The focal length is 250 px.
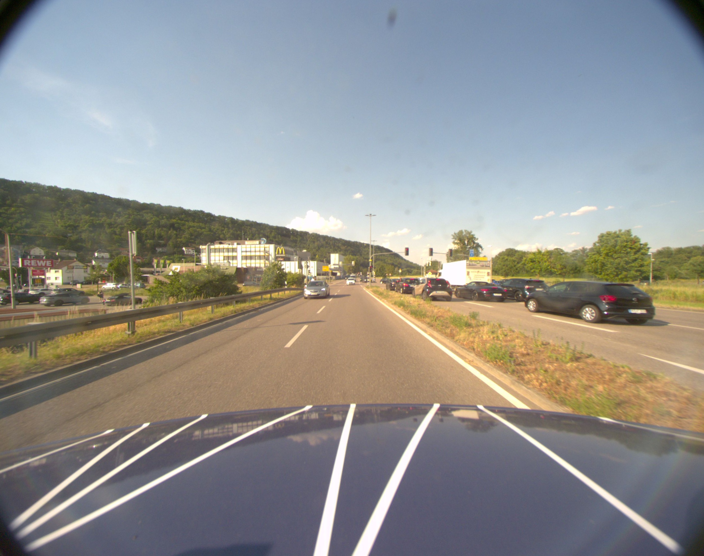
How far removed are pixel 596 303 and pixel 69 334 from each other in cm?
1401

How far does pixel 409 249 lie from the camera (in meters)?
40.4

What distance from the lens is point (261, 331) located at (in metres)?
8.09

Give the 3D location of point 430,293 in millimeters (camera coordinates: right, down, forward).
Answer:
(4609, 743, 14842)

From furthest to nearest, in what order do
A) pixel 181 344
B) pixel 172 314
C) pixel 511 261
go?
pixel 511 261 > pixel 172 314 > pixel 181 344

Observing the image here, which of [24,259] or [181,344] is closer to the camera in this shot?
[181,344]

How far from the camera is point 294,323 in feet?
31.0

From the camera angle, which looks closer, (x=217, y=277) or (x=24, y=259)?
(x=217, y=277)

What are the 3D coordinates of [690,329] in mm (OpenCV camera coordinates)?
(11245, 1639, 8245)

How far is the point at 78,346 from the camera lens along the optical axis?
622cm

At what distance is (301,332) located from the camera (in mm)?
7752

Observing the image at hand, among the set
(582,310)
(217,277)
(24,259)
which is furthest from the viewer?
(24,259)

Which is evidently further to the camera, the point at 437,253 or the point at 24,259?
the point at 24,259

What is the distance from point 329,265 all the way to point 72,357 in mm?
64311

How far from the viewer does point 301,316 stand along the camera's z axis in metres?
10.9

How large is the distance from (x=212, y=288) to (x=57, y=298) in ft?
109

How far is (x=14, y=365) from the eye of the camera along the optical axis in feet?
16.8

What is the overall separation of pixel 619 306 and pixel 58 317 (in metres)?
20.1

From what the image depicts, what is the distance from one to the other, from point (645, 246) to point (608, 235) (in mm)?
3784

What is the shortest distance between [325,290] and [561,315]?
1425cm

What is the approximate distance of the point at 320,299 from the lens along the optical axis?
1952cm

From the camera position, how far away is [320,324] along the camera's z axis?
29.5 ft

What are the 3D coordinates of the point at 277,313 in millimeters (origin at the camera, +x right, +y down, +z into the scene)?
(-3800, 1634, 12382)
